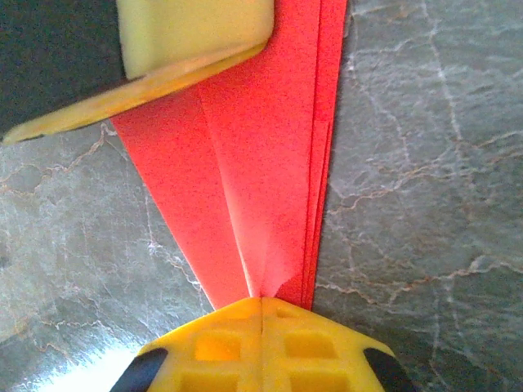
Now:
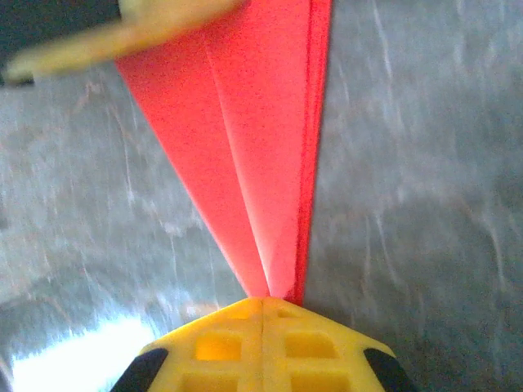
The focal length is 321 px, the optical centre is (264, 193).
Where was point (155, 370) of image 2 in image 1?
on the gripper
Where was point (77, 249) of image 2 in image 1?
[89, 297]
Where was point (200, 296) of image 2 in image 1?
hidden
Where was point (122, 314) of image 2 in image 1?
hidden
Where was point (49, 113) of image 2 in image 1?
[59, 155]
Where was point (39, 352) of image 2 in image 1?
out of view
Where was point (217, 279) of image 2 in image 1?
hidden
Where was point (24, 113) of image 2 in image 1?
[32, 153]
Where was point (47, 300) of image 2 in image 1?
[55, 348]
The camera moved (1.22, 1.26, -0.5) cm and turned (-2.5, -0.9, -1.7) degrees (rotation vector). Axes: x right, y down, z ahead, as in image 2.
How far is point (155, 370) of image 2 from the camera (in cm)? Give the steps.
In image 1: it moves with the camera, so can't triangulate
Depth by eye ~ 5.7 cm
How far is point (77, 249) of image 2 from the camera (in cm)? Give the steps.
In image 1: (89, 297)
Lens distortion: small
With the camera's turn undone = (89, 297) rotated by (2.5, 0.9, 1.7) degrees = (95, 276)
Parallax in y = 276 - 249 = 27 px
Pixels from centre = 276 - 193 = 83 px
Depth = (focal length * move down - pixels from centre * move ahead) / parallax = (321 * 1.26 - 83 * (-0.5)) / 27 = (404.46 - (-41.5)) / 27 = 445.96 / 27 = 16.5 cm
